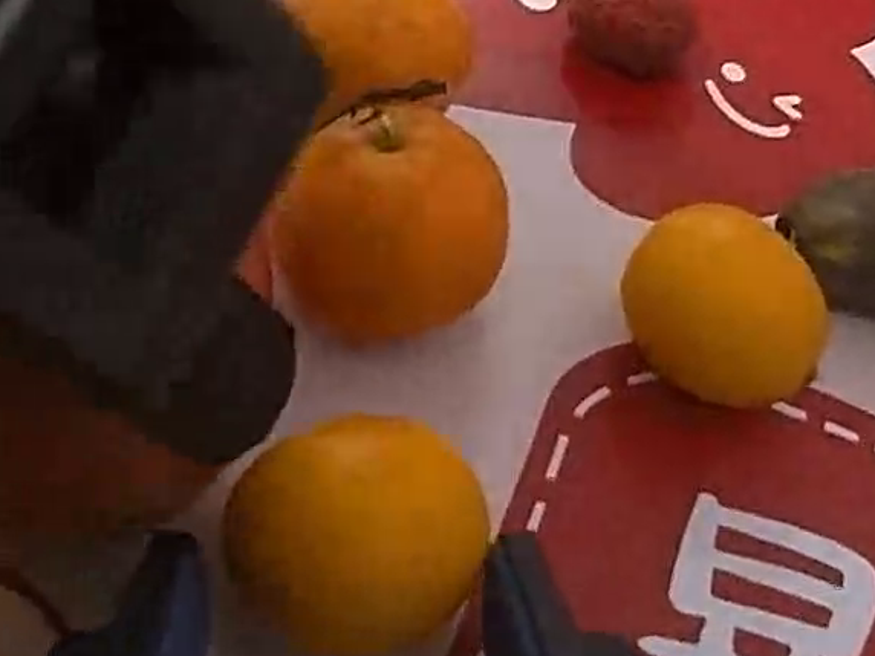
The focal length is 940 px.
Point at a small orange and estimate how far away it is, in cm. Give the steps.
Location: (357, 531)
Edges: (263, 615), (457, 449)
Span in pixels = sqrt((457 - 263)**2 + (615 - 449)**2) = 255 px
True span ~ 3.2 cm
Depth = focal length * true span / span in pixels = 940 * 3.2 / 255 = 11.8 cm
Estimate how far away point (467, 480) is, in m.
0.118
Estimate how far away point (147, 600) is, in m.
0.104
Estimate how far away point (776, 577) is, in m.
0.135
